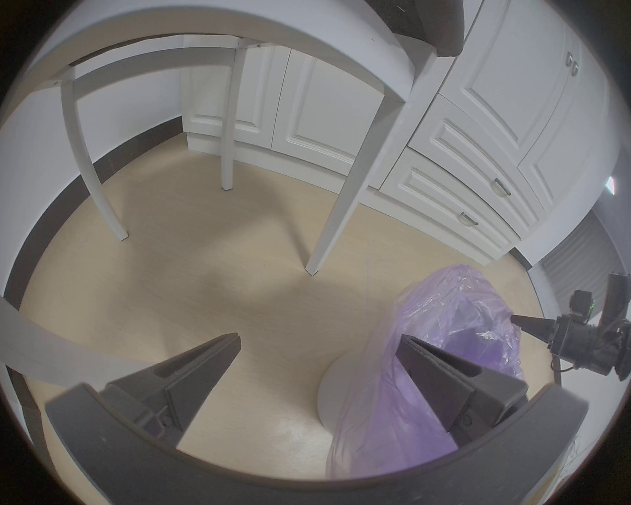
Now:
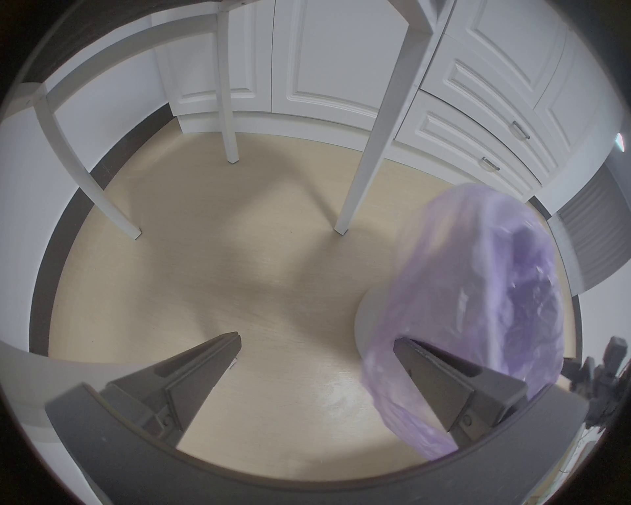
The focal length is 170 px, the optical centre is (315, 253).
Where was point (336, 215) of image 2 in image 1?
[309, 256]
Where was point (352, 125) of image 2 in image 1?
[340, 172]
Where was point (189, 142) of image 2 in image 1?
[191, 159]
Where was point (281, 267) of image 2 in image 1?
[248, 297]
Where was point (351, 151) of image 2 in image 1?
[336, 196]
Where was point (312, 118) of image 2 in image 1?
[305, 160]
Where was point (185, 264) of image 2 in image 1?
[160, 276]
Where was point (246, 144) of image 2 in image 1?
[241, 173]
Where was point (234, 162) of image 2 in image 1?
[227, 190]
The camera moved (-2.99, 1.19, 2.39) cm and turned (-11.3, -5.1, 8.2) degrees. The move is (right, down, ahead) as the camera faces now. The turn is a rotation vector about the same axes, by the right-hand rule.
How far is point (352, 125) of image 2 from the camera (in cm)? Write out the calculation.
Match in image 1: (340, 172)
Lens distortion: too large to triangulate
Depth ≈ 44.6 cm
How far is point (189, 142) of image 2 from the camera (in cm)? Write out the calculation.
Match in image 1: (191, 159)
Lens distortion: too large to triangulate
Depth ≈ 46.3 cm
